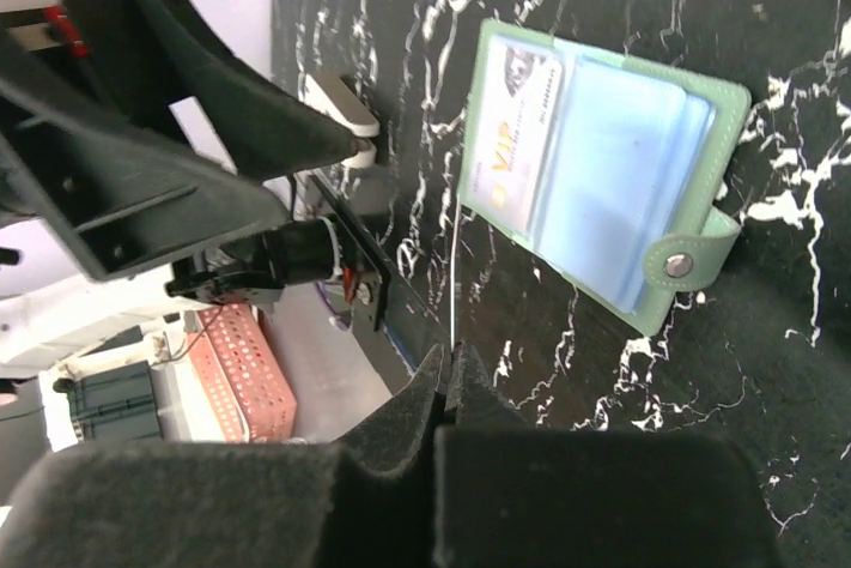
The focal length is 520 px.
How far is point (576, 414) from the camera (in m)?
0.28
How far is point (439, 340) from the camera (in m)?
0.39
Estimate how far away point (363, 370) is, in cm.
53.9
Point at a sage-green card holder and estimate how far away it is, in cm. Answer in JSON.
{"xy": [603, 128], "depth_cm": 21.9}
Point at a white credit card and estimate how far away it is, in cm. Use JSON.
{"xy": [518, 96], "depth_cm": 25.9}
